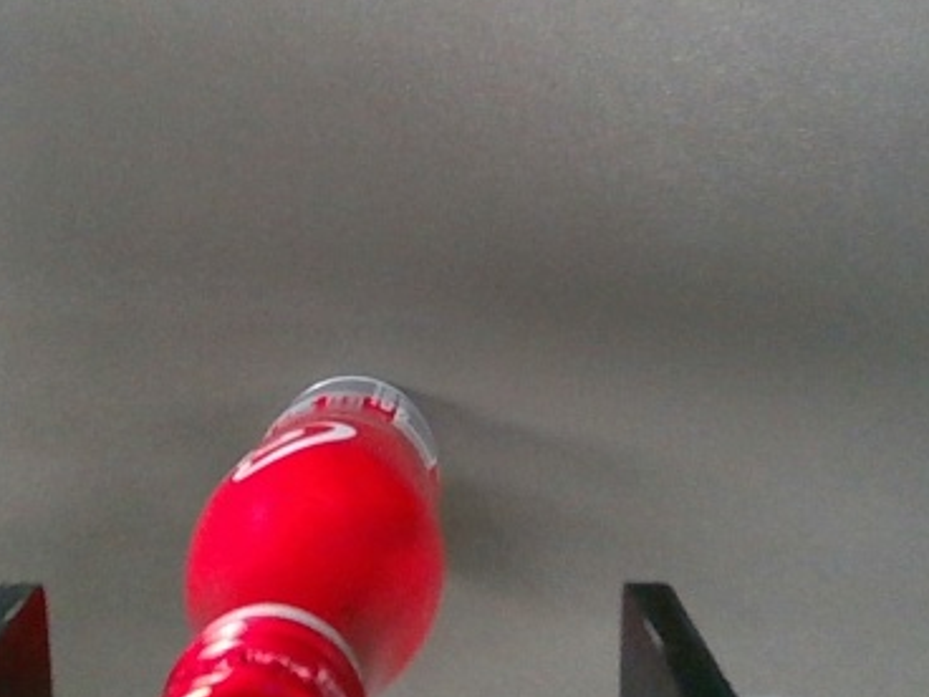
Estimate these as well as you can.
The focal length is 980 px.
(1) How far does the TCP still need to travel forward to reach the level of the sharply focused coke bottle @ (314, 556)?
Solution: 0.6 centimetres.
